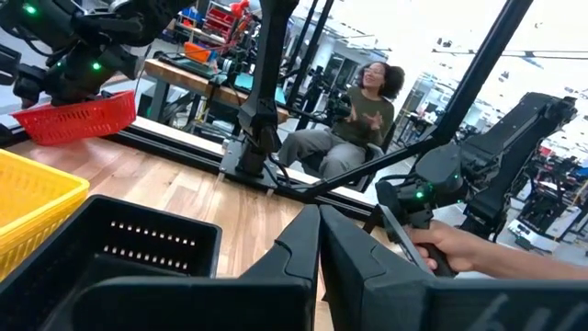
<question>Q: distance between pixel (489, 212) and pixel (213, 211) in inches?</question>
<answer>26</answer>
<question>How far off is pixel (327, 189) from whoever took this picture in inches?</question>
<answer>26</answer>
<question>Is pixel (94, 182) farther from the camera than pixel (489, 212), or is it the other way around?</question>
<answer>pixel (489, 212)</answer>
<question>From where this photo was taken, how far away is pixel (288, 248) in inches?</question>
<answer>3</answer>
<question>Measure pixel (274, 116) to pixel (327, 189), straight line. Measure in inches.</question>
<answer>8</answer>
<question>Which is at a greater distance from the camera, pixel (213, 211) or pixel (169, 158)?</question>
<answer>pixel (169, 158)</answer>
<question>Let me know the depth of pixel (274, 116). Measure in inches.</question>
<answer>23</answer>
